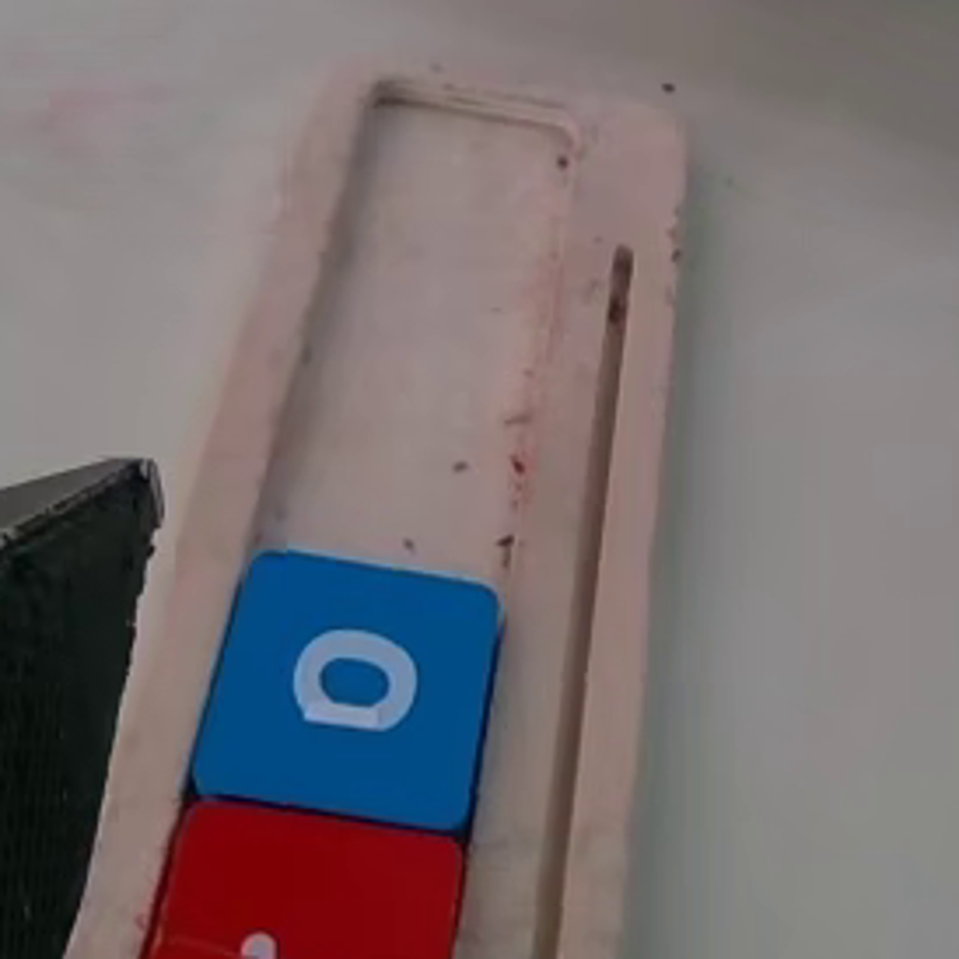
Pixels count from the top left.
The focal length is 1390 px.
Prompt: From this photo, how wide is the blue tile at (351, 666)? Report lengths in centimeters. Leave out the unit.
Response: 3.1

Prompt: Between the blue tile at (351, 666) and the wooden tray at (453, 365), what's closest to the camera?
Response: blue tile

